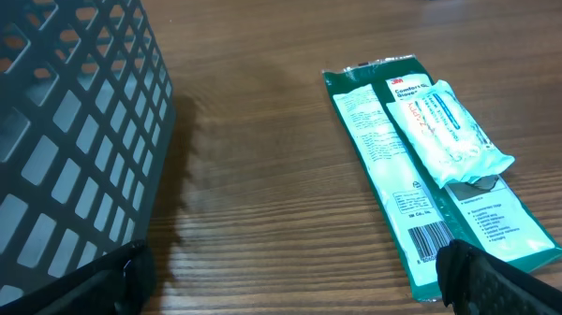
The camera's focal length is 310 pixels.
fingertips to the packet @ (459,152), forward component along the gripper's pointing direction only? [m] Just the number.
0.193
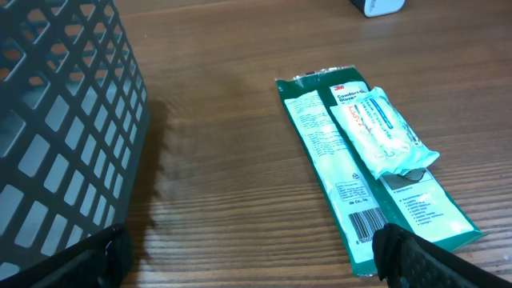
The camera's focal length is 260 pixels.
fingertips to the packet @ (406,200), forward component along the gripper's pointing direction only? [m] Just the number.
0.157
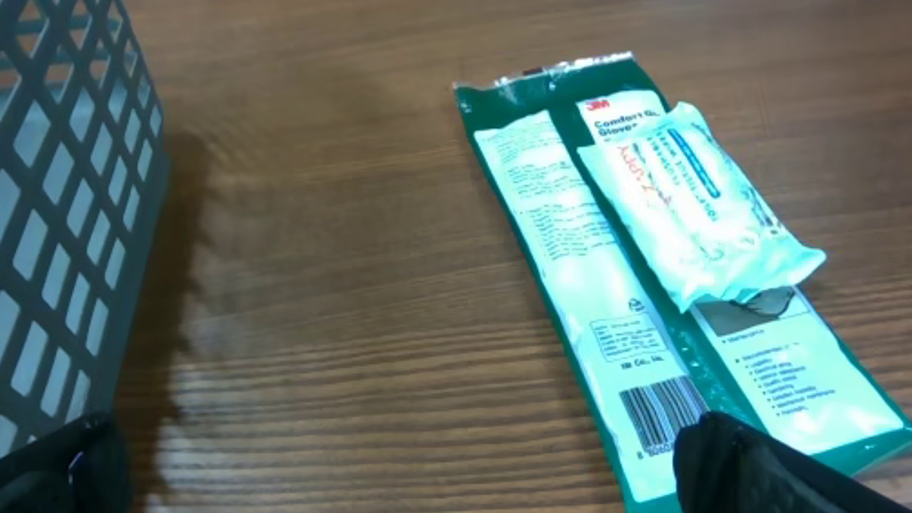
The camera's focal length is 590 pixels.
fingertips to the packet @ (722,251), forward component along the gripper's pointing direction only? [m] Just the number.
0.189
